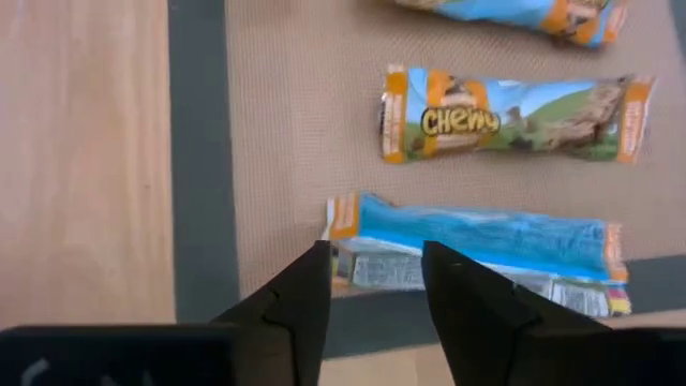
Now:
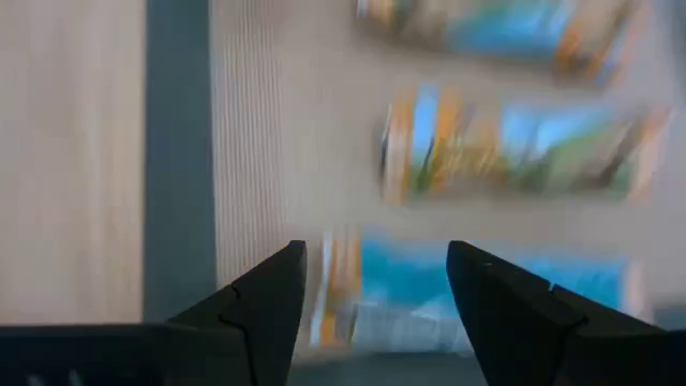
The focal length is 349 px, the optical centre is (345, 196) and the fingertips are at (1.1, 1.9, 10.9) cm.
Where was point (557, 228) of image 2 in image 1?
[543, 188]
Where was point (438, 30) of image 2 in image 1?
[435, 1]
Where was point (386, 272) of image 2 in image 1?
[382, 224]
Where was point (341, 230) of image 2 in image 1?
[343, 193]
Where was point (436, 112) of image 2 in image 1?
[429, 80]
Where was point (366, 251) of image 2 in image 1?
[363, 206]
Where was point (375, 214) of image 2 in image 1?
[374, 175]
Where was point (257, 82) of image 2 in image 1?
[269, 60]
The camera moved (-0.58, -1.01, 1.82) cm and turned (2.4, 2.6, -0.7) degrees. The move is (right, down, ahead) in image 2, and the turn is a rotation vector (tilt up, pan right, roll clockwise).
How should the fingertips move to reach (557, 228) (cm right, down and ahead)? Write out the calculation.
Same point in image 1: (543, 188)
Lens distortion: small
Without the rotation = (543, 188) rotated by (-2.4, -2.6, 0.7) degrees = (523, 205)
Disparity in x = 523 − 557 = -34 px
Pixels from centre = 523 − 345 = 178 px
Depth = (focal length × move right − pixels from centre × move ahead) ÷ disparity = (349 × (-0.58) − 178 × 1.82) ÷ (-34) = (-202.42 − 323.96) ÷ (-34) = -526.38 ÷ (-34) = 15.5 cm
Right of the camera = (x − centre x) × depth ÷ focal length = (557 − 345) × 15.5 ÷ 349 = 9.4 cm
Down from the camera = (y − centre y) × depth ÷ focal length = (228 − 196) × 15.5 ÷ 349 = 1.4 cm
From the fingertips = (right, down, depth) − fingertips = (9.4, 1.4, 15.5) − (1.1, 1.9, 10.9) = (8.3, -0.5, 4.6) cm
Would the fingertips close on that exact spot? no
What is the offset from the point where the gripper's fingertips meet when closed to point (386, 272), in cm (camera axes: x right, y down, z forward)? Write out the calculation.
Same point in image 1: (382, 224)
Lens distortion: small
Without the rotation = (382, 224) rotated by (-2.4, -2.6, 0.7) degrees = (366, 239)
Disparity in y = 239 − 272 = -33 px
Pixels from centre = 239 − 196 = 43 px
Depth = (focal length × move down − pixels from centre × move ahead) ÷ disparity = (349 × (-1.01) − 43 × 1.82) ÷ (-33) = (-352.49 − 78.26) ÷ (-33) = -430.75 ÷ (-33) = 13.1 cm
Right of the camera = (x − centre x) × depth ÷ focal length = (386 − 345) × 13.1 ÷ 349 = 1.5 cm
Down from the camera = (y − centre y) × depth ÷ focal length = (272 − 196) × 13.1 ÷ 349 = 2.9 cm
From the fingertips = (right, down, depth) − fingertips = (1.5, 2.9, 13.1) − (1.1, 1.9, 10.9) = (0.4, 1.0, 2.2) cm
Would the fingertips close on that exact spot? no
